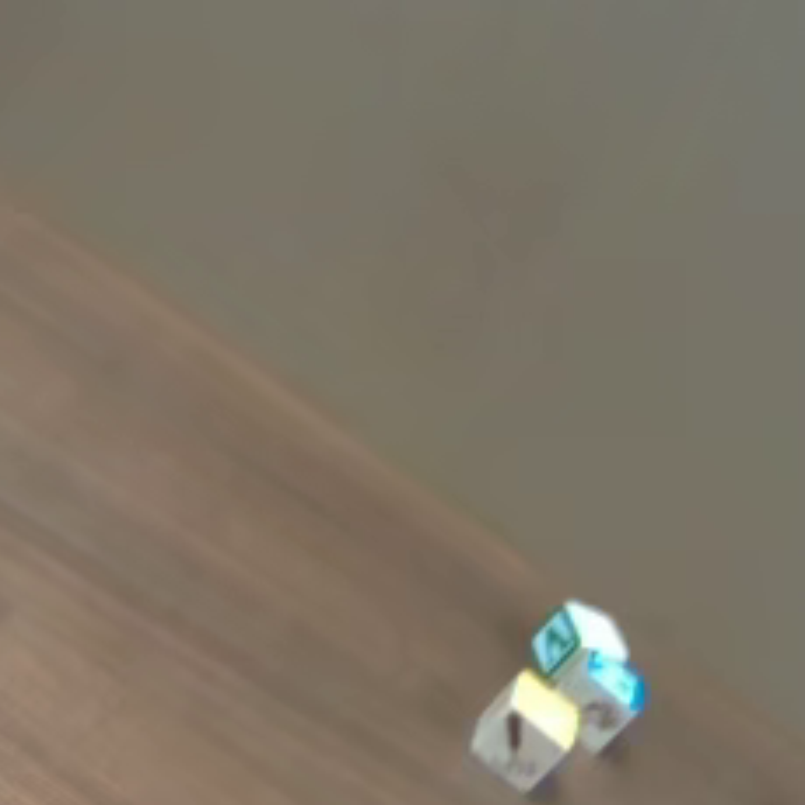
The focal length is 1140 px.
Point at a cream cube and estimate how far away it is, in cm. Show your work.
Pixel: (526, 729)
Edges: (494, 768), (558, 694)
Size in the image = sqrt((558 - 494)^2 + (768 - 694)^2) = 98 px
Actual size: about 4.1 cm
Distance from the camera = focal length * actual size / size in the image = 1140 * 4.1 / 98 = 47.7 cm
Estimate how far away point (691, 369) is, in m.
0.605
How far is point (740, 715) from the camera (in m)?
0.650
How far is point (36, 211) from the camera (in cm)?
64.7
